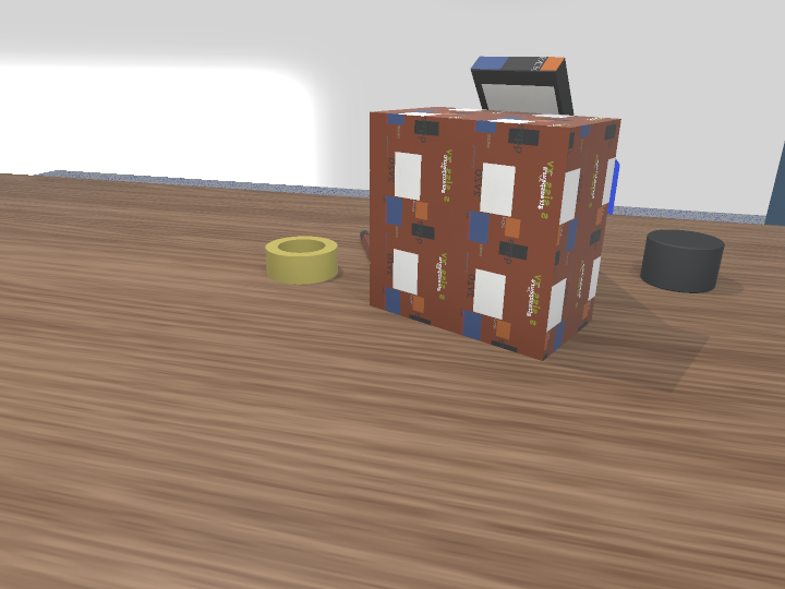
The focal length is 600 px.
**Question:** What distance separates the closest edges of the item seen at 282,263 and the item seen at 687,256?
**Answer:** 208 mm

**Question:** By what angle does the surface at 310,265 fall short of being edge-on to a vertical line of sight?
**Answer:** 0°

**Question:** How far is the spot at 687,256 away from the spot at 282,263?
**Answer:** 257 mm

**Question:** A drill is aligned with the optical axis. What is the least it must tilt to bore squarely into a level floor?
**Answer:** 69°

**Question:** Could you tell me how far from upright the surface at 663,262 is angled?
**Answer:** 0°

